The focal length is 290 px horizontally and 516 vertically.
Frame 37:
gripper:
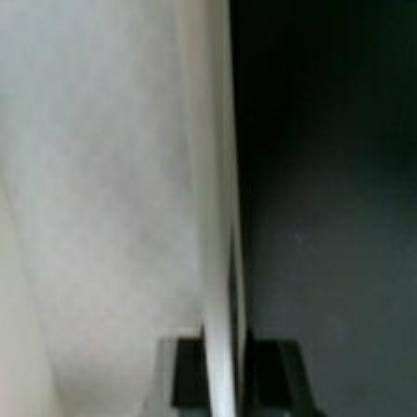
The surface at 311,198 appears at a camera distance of 9 cm.
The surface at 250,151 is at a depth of 9 cm.
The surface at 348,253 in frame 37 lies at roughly 10 cm from the camera.
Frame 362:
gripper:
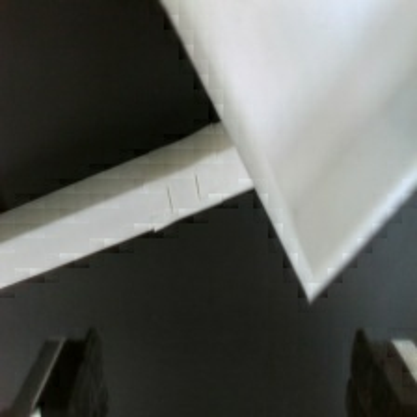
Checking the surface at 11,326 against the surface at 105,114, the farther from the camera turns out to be the surface at 11,326.
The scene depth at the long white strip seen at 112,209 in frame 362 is 20 cm.
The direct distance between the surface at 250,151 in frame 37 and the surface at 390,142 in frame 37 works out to 4 cm.
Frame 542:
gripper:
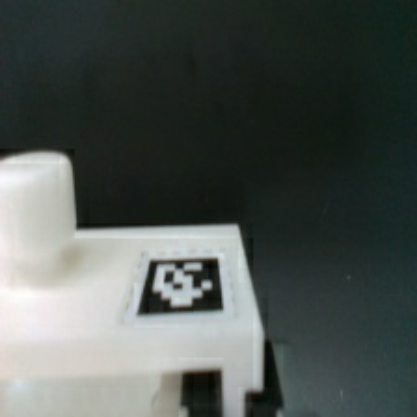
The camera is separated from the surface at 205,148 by 12 cm.
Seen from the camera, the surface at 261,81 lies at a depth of 12 cm.
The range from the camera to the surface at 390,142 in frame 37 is 9 cm.
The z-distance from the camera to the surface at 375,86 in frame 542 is 12 cm.
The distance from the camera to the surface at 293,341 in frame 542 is 12 cm.
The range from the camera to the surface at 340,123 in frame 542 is 12 cm.
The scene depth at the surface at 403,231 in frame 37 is 9 cm.
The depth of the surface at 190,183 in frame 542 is 12 cm.
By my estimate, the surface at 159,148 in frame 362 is 22 cm from the camera.
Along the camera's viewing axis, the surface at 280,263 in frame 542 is 12 cm out.
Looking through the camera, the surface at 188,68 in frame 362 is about 21 cm away.
